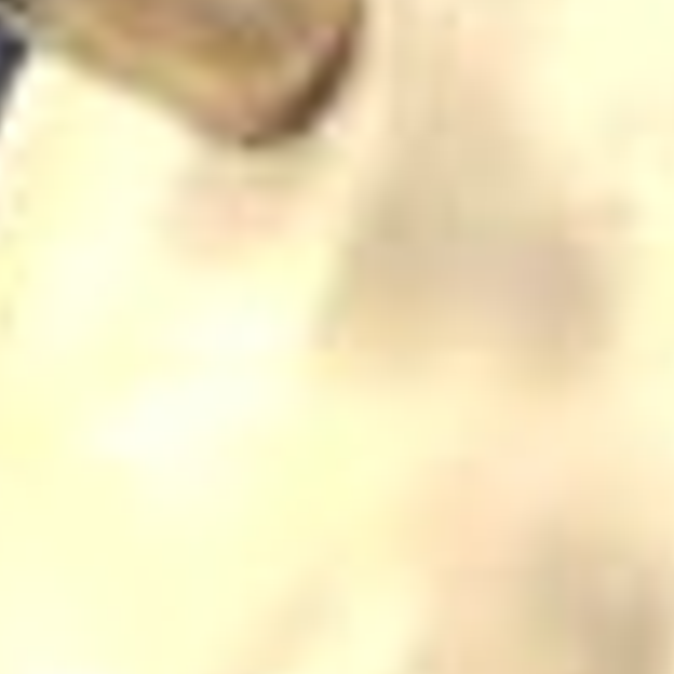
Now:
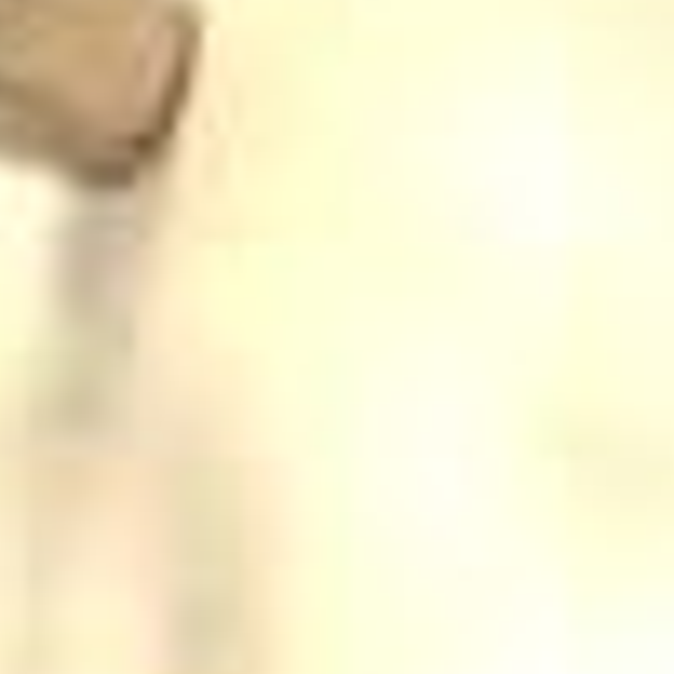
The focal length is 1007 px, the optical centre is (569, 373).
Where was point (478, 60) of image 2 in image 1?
out of view
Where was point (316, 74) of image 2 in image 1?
[495, 74]
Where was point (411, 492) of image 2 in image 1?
[566, 511]
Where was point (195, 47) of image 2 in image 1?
[357, 19]
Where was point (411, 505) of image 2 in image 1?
[565, 524]
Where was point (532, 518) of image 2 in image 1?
out of view
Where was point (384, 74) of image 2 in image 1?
[574, 88]
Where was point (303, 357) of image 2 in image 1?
[455, 357]
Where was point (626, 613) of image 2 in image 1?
out of view
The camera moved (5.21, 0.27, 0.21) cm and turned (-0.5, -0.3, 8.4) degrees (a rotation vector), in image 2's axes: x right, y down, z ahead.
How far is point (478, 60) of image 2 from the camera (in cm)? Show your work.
Match in image 1: out of view, so can't triangulate
Depth by eye: about 30.3 cm
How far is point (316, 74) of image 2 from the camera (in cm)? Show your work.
Match in image 1: (495, 74)
Lens distortion: too large to triangulate
Depth by eye: about 35.5 cm
